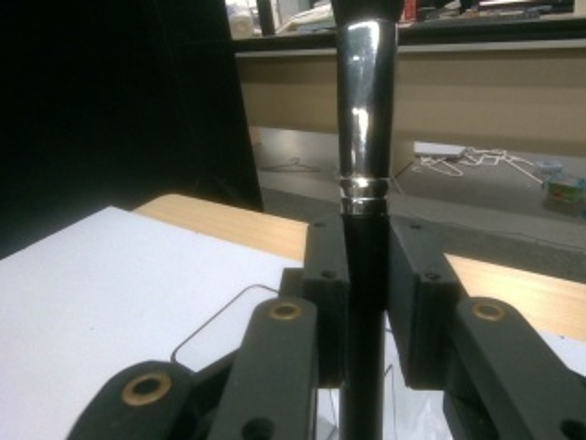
Q1. what's the real distance the spot at pixel (173,153) to the polished silver ferrule near (365,101)
Measure in cm.
A1. 122.5 cm

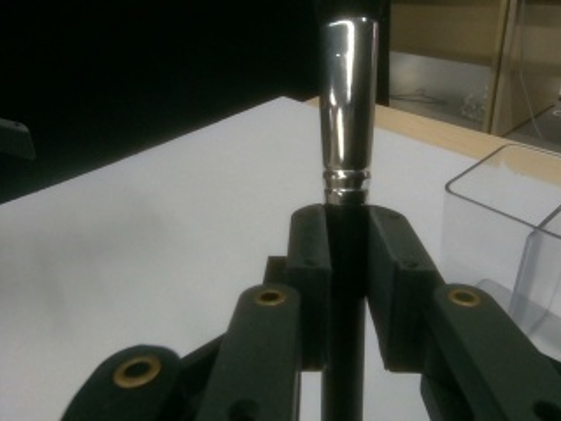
Q2. what's the real distance the spot at pixel (482,102) to the polished metal ferrule near (346,106)
Measure in cm.
A2. 220.2 cm

